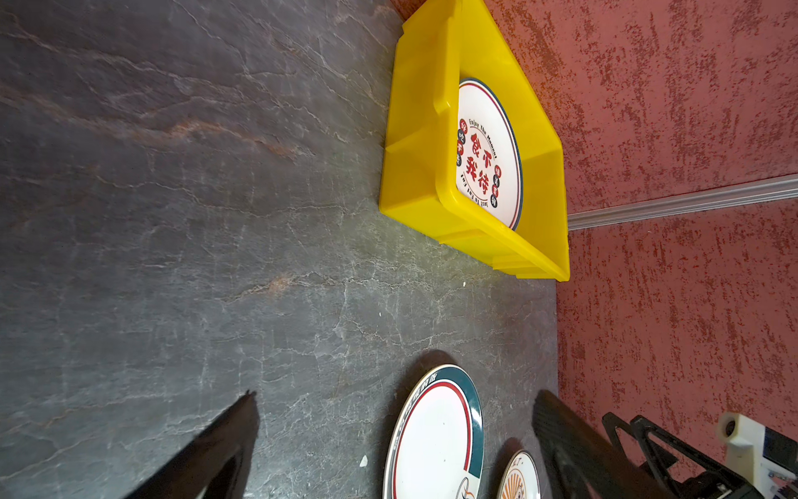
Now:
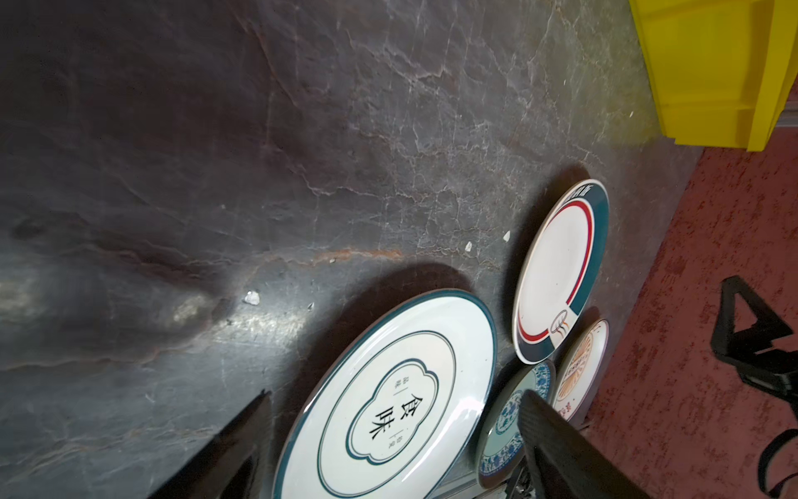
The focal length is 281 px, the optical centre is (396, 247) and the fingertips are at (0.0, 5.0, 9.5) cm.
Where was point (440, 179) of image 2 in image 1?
[260, 474]
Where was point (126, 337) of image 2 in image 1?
out of view
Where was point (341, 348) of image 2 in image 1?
out of view
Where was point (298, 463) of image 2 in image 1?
out of view
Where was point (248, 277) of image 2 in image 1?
out of view
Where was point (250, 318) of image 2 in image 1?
out of view
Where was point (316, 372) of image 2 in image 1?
out of view
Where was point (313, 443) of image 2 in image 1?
out of view
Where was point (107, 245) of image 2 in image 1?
out of view
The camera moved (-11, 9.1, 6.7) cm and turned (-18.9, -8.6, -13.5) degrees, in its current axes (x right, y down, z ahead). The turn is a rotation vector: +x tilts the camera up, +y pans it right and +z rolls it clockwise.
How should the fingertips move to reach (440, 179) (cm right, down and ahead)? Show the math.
Match in image 1: (260, 474)
Lens distortion: small
Corrected for the turn = (260, 474) rotated by (18.9, 8.6, 13.5) degrees = (296, 318)
Shift in x = 296 − 440 = -144 px
Pixels from centre = 296 − 396 = -100 px
Depth = (focal length × move right − pixels from centre × move ahead) / shift = (281 × (-11) − (-100) × 6.7) / (-144) = (-3091 − (-670)) / (-144) = -2421 / (-144) = 16.8 cm
Right of the camera ≈ 2.6 cm
Down from the camera ≈ -3.8 cm
Offset = (right, down, depth) − fingertips = (2.6, -3.8, 16.8) − (0.0, 5.0, 9.5) = (2.6, -8.8, 7.3) cm
Between the fingers? no
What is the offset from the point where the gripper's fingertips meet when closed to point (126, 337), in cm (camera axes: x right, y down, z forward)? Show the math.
Match in image 1: out of view, so can't triangulate
Depth ≈ 9.9 cm
Right of the camera ≈ -9.6 cm
Down from the camera ≈ 3.0 cm
Offset = (right, down, depth) − fingertips = (-9.6, 3.0, 9.9) − (0.0, 5.0, 9.5) = (-9.6, -2.0, 0.4) cm
Between the fingers? no
